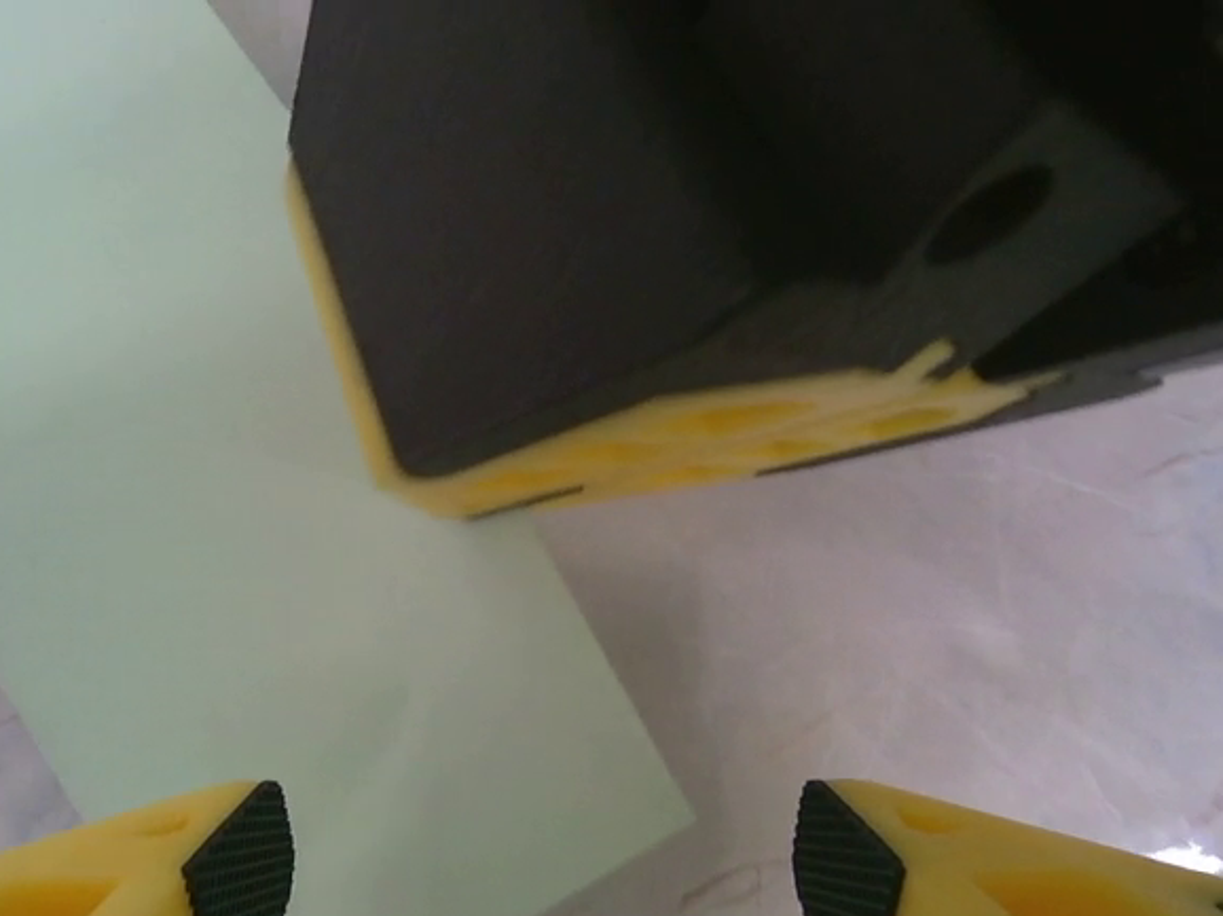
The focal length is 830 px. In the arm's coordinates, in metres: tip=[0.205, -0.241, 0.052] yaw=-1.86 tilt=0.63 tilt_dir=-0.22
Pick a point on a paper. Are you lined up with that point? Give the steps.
Paper: at (115, 464)
Going straight down, the gripper lands at: (551, 777)
Gap right in the picture ≈ -0.075 m
Gap up in the picture ≈ 0.053 m
Picture right, in the arm's axes = (cos(yaw), sin(yaw)) = (cos(-1.86), sin(-1.86)) = (-0.285, -0.958)
Picture up, in the arm's axes = (-sin(yaw), cos(yaw)) = (0.958, -0.285)
Move = gap right * picture right + gap up * picture up = -0.075 * (-0.285, -0.958) + 0.053 * (0.958, -0.285) = (0.072, 0.057) m
New position = tip + move = (0.205, -0.241) + (0.072, 0.057) = (0.277, -0.184) m
Length of the move = sqrt(0.072^2 + 0.057^2) = 0.092 m
Lined up (within 0.02 m)? 0.092 >= 0.02, so no
